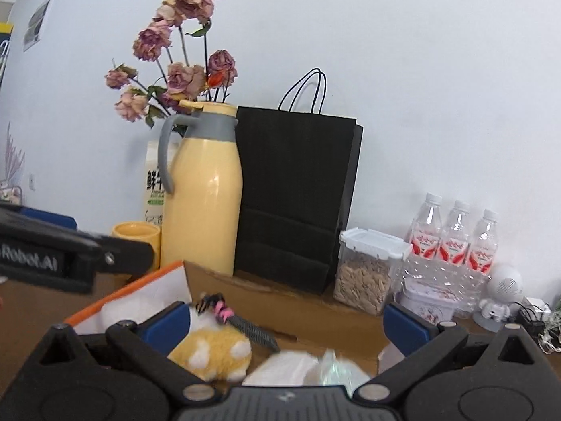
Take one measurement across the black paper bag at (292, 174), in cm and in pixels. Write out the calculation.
Real span: about 32.5 cm
Endpoints: (277, 281), (301, 113)
Span in the image = sqrt((301 - 277)^2 + (281 - 113)^2) = 170 px
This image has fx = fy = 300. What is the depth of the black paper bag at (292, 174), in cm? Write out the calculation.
Distance from the camera = focal length * real span / span in the image = 300 * 32.5 / 170 = 57.4 cm
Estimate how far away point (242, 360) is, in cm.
28.7
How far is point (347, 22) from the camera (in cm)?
53.2
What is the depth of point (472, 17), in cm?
42.6
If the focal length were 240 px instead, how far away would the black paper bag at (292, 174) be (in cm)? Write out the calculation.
Distance from the camera = focal length * real span / span in the image = 240 * 32.5 / 170 = 45.9 cm
